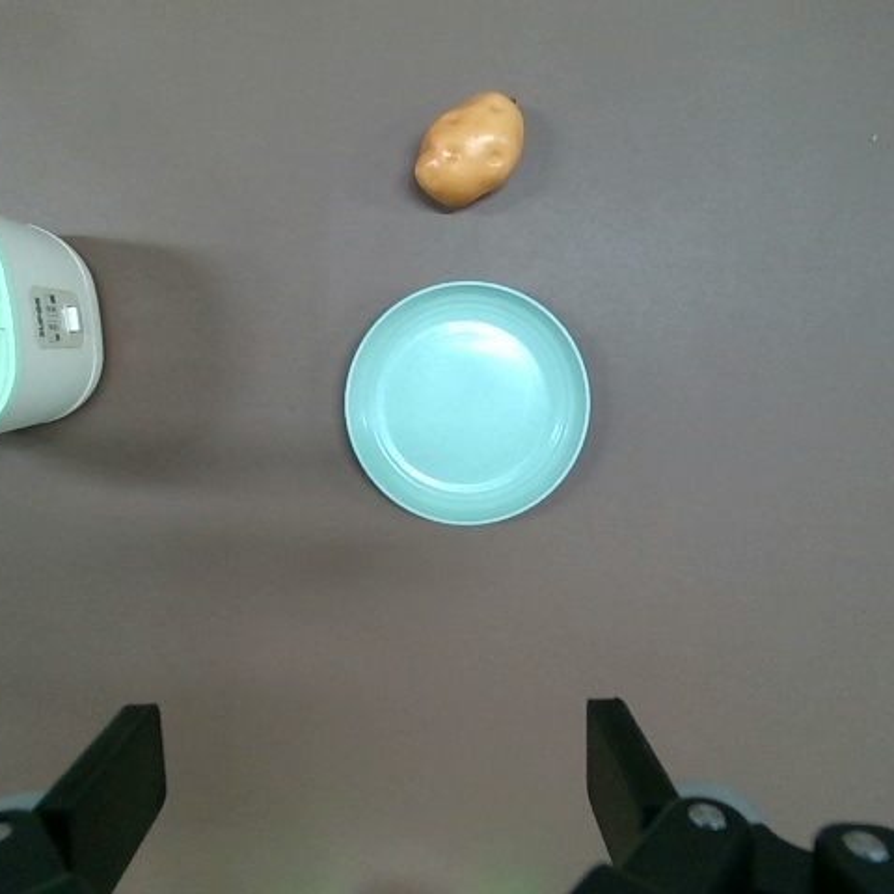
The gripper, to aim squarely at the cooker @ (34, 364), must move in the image up.
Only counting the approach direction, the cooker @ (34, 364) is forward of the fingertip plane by 337 mm.
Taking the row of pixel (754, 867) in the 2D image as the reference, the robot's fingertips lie above it.
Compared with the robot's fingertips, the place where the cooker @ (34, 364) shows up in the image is higher.
